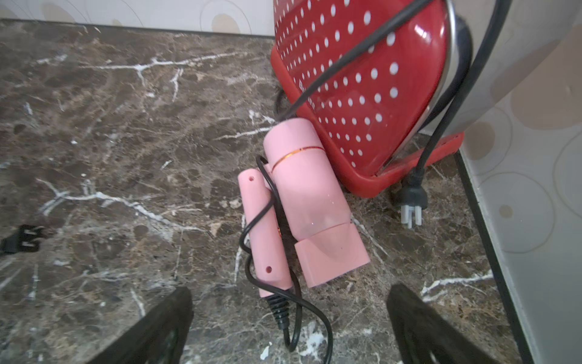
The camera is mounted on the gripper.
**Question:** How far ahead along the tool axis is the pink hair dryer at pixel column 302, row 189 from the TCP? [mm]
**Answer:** 118 mm

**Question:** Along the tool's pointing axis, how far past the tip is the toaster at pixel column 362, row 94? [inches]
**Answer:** 4.8 in

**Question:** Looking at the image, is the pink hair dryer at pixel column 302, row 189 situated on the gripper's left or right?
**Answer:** right

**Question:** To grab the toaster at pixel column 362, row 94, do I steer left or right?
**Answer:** right

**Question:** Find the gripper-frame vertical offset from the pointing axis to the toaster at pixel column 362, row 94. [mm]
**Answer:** 72 mm up

